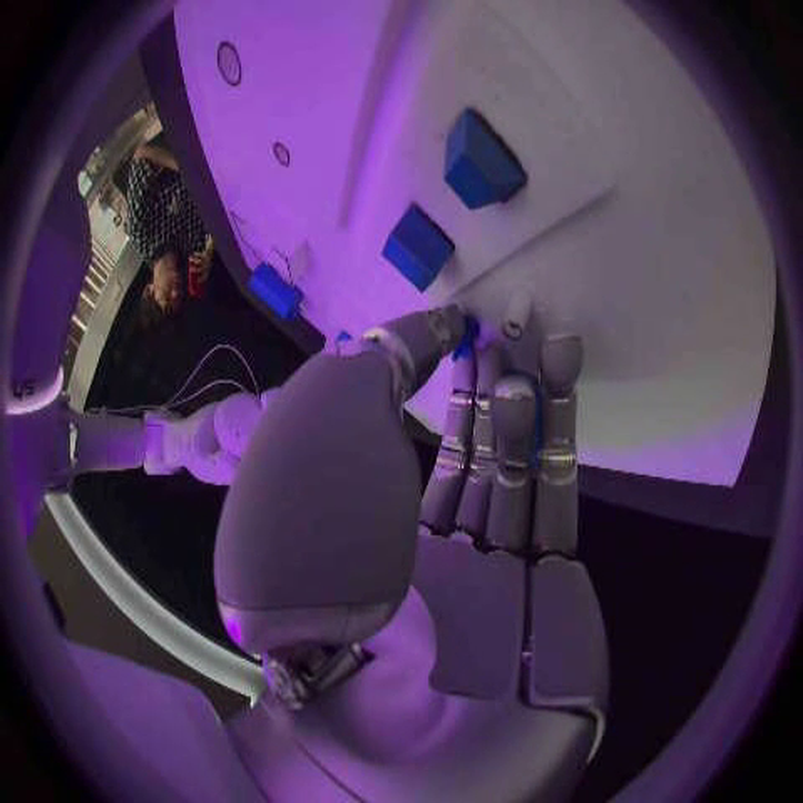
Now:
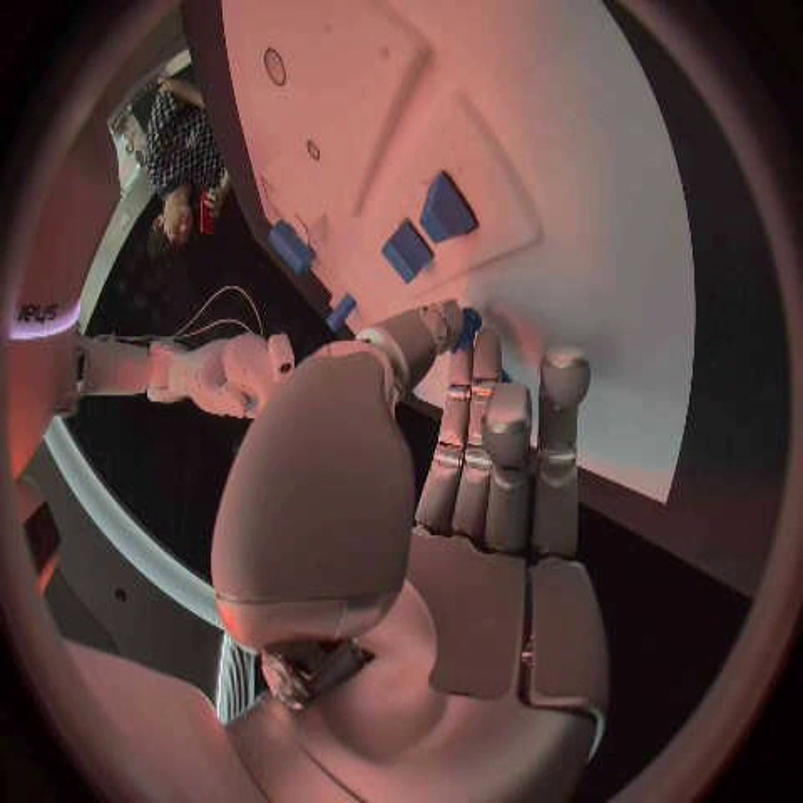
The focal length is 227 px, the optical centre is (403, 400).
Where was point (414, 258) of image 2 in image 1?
[429, 252]
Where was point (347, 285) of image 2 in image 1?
[341, 321]
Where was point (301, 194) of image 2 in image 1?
[277, 221]
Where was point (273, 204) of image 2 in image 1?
[249, 244]
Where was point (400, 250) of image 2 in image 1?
[409, 243]
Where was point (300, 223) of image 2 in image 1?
[280, 258]
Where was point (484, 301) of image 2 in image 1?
[524, 300]
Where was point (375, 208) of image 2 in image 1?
[367, 206]
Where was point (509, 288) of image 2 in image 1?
[562, 272]
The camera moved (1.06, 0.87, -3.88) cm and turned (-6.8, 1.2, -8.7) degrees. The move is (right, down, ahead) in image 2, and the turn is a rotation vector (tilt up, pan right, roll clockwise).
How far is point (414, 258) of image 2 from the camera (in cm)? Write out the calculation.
Same point in image 1: (429, 252)
Lens distortion: too large to triangulate
Estimated depth: about 11.0 cm
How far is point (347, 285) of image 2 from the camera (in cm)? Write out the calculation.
Same point in image 1: (341, 321)
Lens distortion: too large to triangulate
Estimated depth: about 25.6 cm
